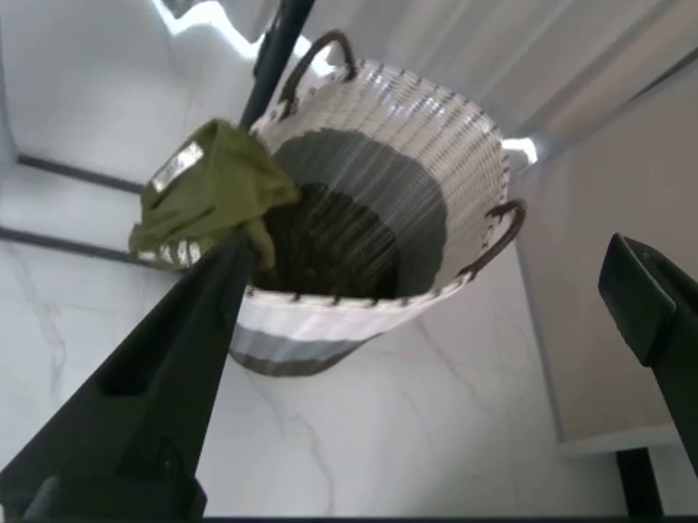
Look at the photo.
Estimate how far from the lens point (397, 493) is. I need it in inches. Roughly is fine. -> 36 inches.
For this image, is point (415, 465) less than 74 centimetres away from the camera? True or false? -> False.
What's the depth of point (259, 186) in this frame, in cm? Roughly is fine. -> 48 centimetres.
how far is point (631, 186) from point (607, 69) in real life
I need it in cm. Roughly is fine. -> 37 centimetres.
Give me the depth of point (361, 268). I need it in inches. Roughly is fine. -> 40 inches.
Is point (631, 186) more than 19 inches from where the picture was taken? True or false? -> True.
